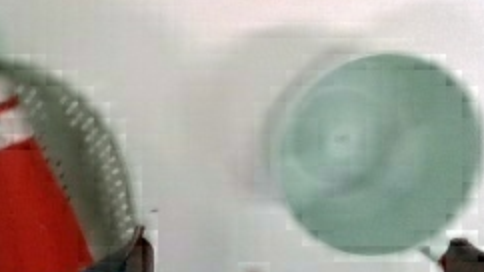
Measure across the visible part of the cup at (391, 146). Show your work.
Real span ~ 14.0 cm
Endpoints: (297, 218), (467, 88)
Span in pixels = sqrt((467 - 297)**2 + (218 - 88)**2) = 214 px
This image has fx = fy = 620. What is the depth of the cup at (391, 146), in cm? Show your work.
Depth = focal length * real span / span in pixels = 620 * 14.0 / 214 = 40.6 cm
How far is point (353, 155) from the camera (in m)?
0.428
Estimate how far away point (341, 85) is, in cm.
43.0
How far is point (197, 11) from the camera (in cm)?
44.7
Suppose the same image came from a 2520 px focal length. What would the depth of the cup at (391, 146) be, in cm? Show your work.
Depth = focal length * real span / span in pixels = 2520 * 14.0 / 214 = 164.9 cm
